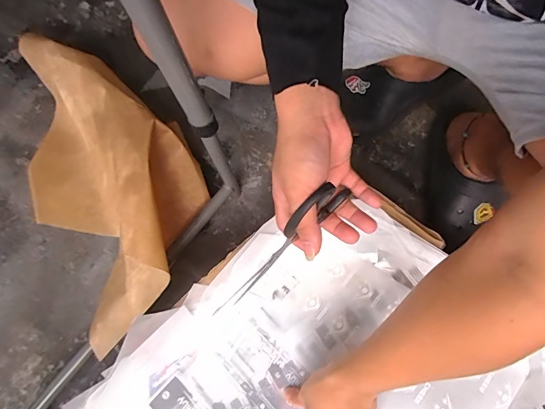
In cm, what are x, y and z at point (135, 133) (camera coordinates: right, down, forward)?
(-17.8, -9.3, 50.6)

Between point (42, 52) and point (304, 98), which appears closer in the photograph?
point (304, 98)

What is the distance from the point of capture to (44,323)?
624mm

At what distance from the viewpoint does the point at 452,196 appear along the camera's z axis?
0.563 metres

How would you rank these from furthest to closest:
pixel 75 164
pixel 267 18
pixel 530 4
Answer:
pixel 75 164, pixel 267 18, pixel 530 4

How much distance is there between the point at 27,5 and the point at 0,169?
0.384 meters

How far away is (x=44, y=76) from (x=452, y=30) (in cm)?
66.2

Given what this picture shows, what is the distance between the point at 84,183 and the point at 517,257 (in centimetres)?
66.2

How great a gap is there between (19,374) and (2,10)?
731mm

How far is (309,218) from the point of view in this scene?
1.034ft

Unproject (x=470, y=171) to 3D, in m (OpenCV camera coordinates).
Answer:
(0.285, -0.048, 0.526)

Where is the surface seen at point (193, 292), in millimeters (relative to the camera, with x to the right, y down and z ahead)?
(-96, 108, 472)

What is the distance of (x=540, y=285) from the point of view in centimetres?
21.2

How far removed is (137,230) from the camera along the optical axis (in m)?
0.476

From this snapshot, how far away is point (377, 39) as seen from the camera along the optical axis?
0.405 m

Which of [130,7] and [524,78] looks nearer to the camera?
[130,7]

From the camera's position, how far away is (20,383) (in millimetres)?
600

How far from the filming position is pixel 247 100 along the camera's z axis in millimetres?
714

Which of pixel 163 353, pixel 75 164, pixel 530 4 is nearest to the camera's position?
pixel 530 4

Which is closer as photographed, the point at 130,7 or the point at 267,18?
the point at 130,7

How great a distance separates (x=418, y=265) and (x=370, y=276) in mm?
64

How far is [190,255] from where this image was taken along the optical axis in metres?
0.619

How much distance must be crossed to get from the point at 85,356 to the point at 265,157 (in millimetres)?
409
